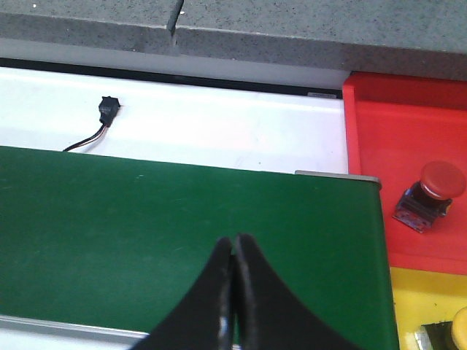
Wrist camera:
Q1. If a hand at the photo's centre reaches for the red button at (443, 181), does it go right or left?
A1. right

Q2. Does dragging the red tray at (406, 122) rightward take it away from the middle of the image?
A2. yes

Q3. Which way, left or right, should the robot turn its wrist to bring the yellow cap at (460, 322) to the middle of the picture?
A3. right

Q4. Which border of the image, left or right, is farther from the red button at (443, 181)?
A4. left

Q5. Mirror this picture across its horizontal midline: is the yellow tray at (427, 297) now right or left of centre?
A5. right

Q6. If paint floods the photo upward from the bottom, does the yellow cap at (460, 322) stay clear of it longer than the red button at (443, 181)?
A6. no

